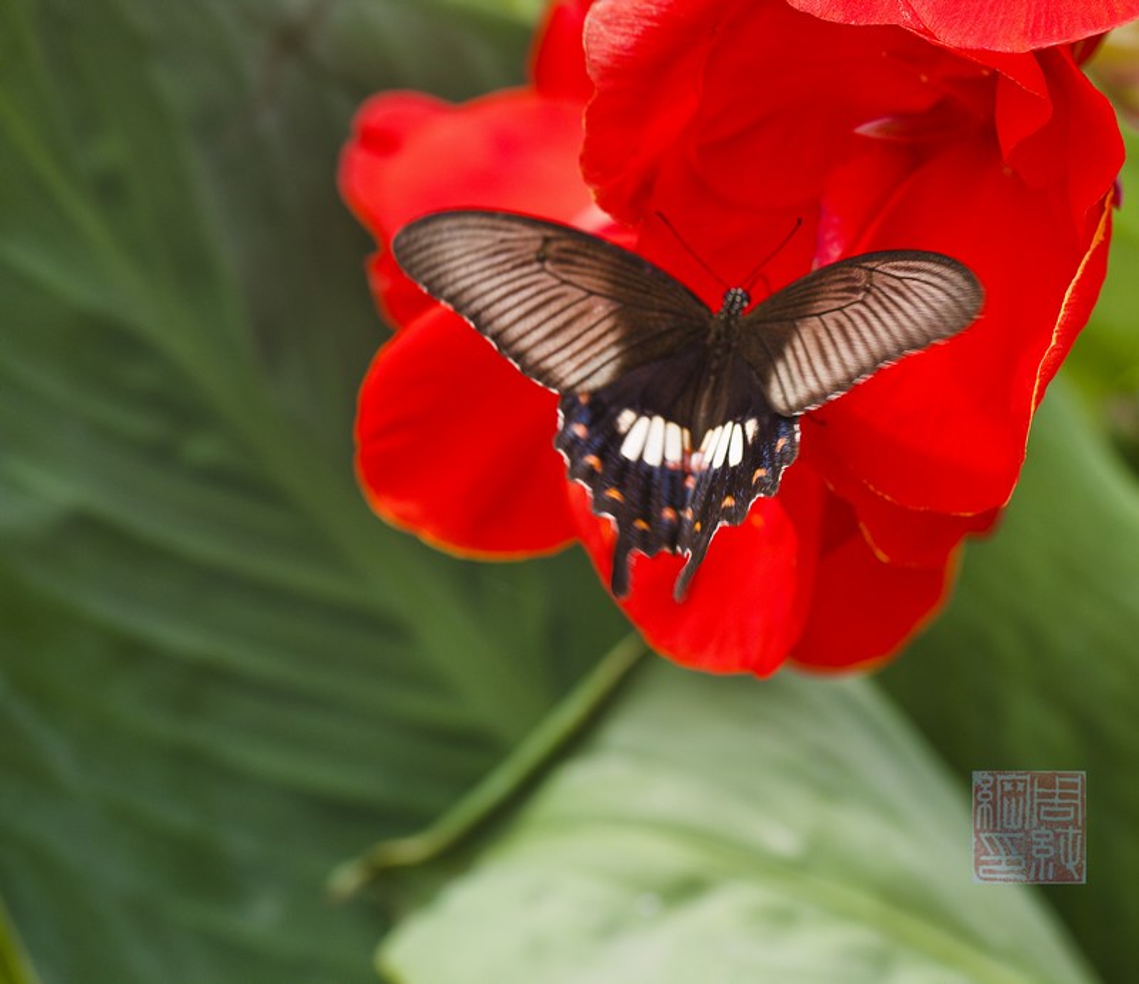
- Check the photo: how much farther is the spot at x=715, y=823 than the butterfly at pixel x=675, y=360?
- 4.6 centimeters
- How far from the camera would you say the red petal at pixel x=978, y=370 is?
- 27.1 centimeters
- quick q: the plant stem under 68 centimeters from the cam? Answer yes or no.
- Yes
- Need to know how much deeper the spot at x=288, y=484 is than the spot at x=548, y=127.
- 8.2 centimeters
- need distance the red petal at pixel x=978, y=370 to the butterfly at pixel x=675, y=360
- 5.1 centimeters
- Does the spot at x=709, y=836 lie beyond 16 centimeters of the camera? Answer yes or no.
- Yes
